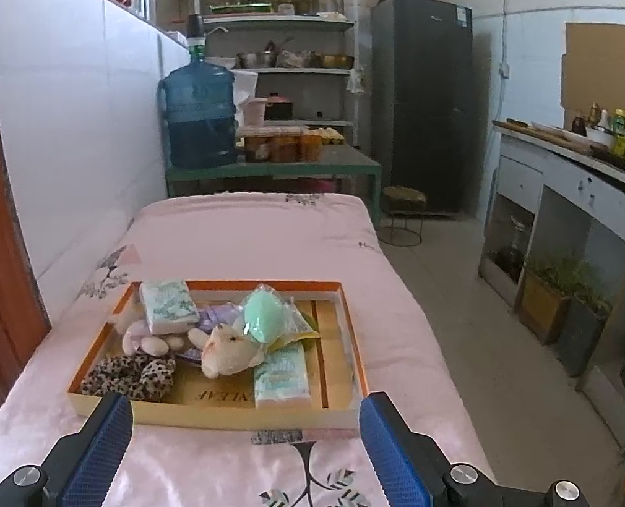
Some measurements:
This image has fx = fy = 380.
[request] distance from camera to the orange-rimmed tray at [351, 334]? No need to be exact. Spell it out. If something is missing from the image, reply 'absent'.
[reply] Forty-four centimetres
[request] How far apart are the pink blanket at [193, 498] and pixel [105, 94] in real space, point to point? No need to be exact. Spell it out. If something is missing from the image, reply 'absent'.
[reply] Eighty-one centimetres
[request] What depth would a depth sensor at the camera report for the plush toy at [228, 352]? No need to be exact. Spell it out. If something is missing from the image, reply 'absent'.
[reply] Thirty-five centimetres
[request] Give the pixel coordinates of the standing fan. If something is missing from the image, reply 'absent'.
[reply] absent
